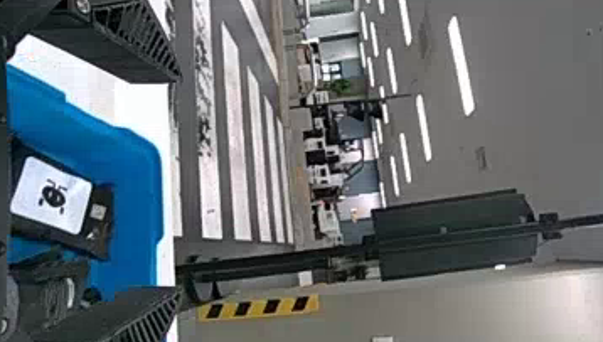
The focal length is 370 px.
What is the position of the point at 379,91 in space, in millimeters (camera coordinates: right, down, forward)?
(1537, -1546, 7149)

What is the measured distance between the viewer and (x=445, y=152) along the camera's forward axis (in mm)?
5649

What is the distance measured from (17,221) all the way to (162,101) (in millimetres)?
390

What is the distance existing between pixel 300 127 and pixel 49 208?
7053 millimetres

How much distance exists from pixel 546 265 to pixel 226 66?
3.330 m

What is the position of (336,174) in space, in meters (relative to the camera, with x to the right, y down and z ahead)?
(0.747, 0.078, 7.841)

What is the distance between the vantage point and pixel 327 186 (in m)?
7.815

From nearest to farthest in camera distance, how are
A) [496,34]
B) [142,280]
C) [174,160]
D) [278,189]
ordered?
[142,280] < [174,160] < [496,34] < [278,189]

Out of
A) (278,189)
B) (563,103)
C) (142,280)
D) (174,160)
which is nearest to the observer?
(142,280)

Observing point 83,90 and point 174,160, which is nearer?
point 83,90

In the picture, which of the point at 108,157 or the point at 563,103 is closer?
the point at 108,157

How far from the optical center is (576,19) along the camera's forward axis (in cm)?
241.6

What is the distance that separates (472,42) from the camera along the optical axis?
4165 mm

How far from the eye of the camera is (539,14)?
2817 millimetres

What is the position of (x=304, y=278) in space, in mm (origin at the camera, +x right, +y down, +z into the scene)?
(54, 2085, 7000)

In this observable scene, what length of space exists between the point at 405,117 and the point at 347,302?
17.641 feet

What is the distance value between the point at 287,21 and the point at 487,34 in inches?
182.13

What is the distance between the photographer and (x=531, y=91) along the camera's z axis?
3.050 m

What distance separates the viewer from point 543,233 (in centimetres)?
150.6

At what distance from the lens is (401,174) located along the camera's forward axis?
730.2cm

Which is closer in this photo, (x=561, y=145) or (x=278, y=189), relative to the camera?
(x=561, y=145)

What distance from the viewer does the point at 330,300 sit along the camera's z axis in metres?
2.296

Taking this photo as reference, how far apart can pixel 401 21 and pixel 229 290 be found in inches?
225.03
